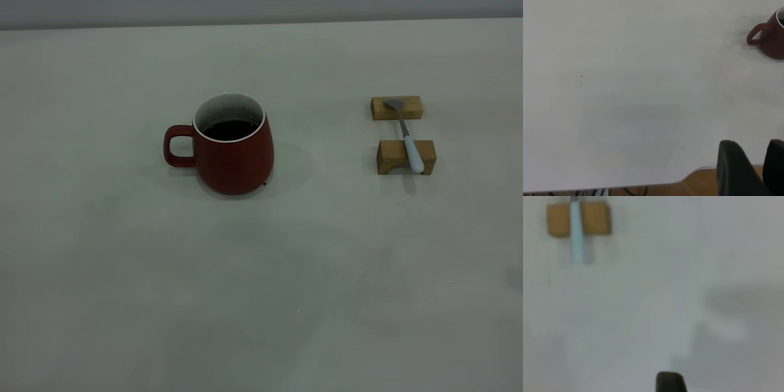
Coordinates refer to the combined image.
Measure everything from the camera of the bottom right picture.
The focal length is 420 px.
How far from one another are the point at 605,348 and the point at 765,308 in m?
0.16

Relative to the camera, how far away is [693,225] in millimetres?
441

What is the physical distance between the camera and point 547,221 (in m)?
0.42

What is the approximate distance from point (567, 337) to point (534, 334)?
0.04m

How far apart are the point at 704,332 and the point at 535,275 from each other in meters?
0.19

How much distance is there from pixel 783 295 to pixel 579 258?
20.1cm

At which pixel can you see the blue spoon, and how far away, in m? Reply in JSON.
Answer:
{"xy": [574, 212], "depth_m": 0.411}

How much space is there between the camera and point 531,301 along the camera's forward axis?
0.45 m

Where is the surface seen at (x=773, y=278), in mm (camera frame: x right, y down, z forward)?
(117, -16, 429)

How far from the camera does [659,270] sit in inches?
17.29

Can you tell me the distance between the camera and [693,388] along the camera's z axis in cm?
42.5

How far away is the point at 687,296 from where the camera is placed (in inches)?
17.09

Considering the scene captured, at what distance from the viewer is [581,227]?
0.41 m

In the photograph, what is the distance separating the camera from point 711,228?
0.44 m

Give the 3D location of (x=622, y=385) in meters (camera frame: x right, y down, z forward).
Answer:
(-0.031, 0.093, 0.431)
